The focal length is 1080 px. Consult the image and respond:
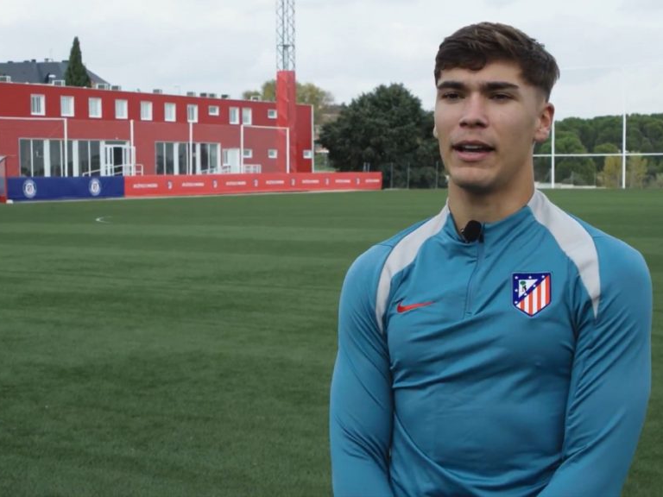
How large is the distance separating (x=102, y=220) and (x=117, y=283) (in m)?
14.0

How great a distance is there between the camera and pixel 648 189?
5509 cm

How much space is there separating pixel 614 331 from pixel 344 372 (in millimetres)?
629

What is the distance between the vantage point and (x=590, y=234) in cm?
239

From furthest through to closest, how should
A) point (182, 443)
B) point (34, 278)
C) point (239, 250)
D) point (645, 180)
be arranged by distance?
point (645, 180), point (239, 250), point (34, 278), point (182, 443)

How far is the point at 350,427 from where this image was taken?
2.50 meters

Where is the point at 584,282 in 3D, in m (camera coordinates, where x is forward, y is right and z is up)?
(2.31, 0.54, -0.07)

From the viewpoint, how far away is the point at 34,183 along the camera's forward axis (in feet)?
136

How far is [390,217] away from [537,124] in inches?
1004

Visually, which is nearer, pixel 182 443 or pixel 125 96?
pixel 182 443

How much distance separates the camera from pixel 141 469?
18.3ft

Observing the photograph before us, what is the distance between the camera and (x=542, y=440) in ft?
7.72

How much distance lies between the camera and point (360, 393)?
2.51 meters

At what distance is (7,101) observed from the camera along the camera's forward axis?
56.1 metres

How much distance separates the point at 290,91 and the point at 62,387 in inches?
2301

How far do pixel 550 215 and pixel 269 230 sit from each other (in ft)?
67.3

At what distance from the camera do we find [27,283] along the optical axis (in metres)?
13.5

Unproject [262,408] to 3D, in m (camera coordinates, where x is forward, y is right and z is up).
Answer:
(6.86, -0.44, -1.01)

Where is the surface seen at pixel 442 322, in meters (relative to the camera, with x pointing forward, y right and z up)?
(2.35, 0.24, -0.16)

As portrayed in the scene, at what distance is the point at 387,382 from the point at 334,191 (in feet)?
178

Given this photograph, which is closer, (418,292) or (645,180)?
(418,292)

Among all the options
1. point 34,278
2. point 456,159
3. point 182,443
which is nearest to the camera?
point 456,159

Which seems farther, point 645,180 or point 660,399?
point 645,180
